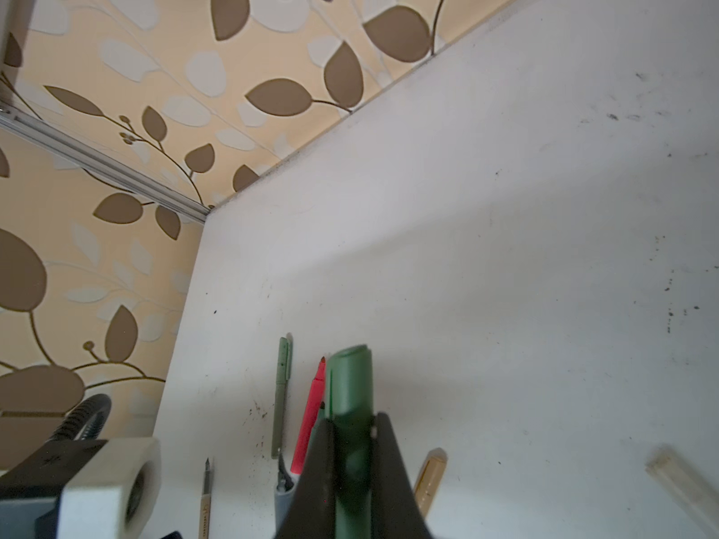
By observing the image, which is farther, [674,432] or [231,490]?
[231,490]

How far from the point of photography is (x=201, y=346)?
57.2cm

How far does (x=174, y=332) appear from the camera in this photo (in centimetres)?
71.7

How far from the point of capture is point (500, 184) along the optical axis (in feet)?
1.007

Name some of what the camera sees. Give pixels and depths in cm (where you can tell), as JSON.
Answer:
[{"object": "pink marker", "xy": [311, 421]}, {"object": "grey-green pen", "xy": [281, 392], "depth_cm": 39.4}, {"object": "green pen cap", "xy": [348, 382], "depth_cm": 9.2}]

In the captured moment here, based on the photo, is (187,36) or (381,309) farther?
(187,36)

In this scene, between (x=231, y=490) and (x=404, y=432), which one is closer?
(x=404, y=432)

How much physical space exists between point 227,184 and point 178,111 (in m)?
0.196

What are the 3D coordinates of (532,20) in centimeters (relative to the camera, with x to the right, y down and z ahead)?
(20.0, -26.9, 34.7)

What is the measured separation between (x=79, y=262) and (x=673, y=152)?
2.918 ft

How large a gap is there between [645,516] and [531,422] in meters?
0.068

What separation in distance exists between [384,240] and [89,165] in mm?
691

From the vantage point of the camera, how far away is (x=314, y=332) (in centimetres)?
40.1

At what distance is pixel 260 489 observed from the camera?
373 millimetres

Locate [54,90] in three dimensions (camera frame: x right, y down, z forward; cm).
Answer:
(-54.1, -29.7, 51.5)

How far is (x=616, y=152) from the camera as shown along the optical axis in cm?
25.4

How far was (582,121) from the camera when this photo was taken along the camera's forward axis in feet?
0.914

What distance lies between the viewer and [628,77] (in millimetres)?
266
